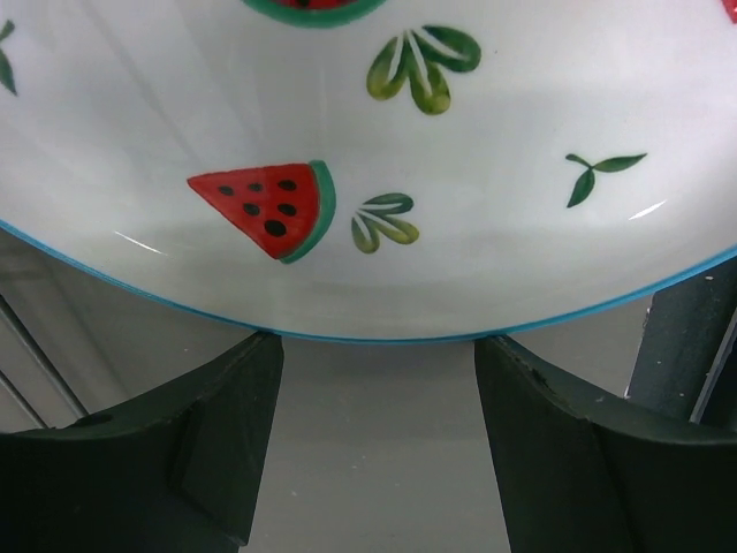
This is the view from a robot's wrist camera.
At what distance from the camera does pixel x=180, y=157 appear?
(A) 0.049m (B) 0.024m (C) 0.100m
C

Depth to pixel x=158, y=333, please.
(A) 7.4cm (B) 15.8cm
B

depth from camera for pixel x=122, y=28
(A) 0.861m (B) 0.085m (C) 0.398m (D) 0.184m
B

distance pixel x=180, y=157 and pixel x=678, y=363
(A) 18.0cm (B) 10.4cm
A

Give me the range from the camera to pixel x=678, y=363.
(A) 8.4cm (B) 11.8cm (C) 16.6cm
C

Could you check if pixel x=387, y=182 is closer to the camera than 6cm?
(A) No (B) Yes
A

